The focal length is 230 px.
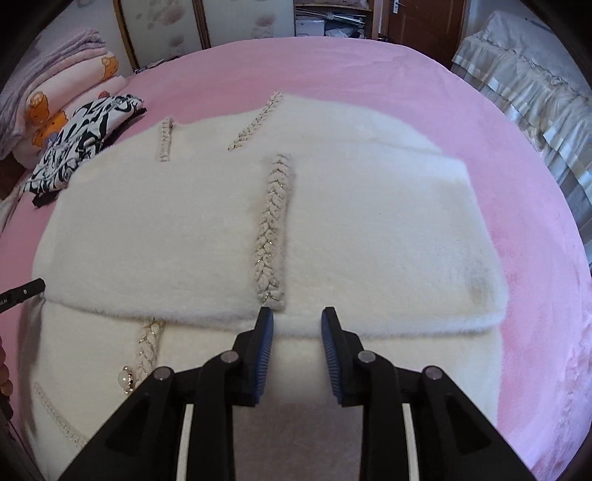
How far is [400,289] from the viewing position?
13.5 cm

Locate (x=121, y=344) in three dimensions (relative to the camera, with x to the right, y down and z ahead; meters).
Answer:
(-0.134, 0.068, 0.123)

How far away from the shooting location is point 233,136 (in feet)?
0.738

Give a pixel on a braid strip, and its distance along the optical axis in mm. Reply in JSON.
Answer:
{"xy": [272, 229], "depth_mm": 156}

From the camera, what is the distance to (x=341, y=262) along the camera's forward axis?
147mm

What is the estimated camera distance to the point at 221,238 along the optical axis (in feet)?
0.530

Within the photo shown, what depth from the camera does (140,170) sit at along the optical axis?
21.9 cm

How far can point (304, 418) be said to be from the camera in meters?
0.105

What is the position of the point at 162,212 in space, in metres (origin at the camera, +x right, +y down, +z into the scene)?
(-0.124, -0.039, 0.179)

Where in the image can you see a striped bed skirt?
(537, 96)

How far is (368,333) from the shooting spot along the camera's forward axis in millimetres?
125

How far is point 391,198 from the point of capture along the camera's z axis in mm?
168

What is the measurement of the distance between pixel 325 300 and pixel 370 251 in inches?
1.82

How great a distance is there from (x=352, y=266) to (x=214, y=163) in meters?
0.166

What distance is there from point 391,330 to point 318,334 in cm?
4.5

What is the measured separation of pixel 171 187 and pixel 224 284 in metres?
0.128

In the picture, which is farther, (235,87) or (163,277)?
(235,87)

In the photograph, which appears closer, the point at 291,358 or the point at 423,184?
the point at 291,358

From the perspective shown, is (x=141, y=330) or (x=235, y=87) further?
(x=235, y=87)
